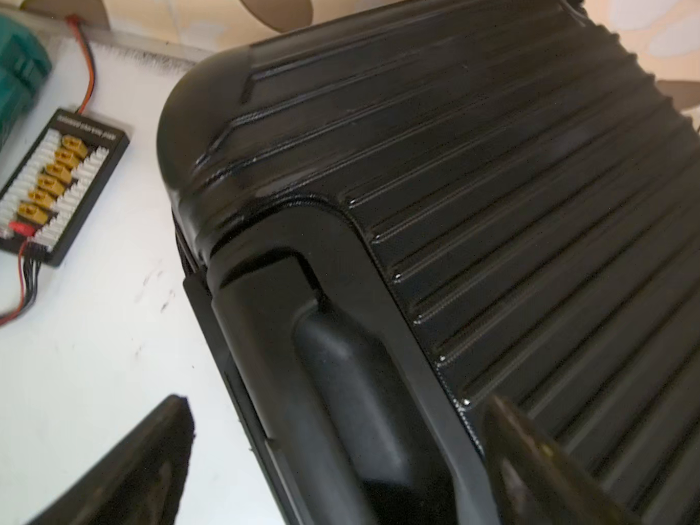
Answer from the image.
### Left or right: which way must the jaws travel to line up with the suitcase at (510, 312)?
From what I can see, right.

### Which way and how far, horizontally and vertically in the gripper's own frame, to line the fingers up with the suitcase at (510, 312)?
Move 8.4 cm to the right and 2.4 cm down.

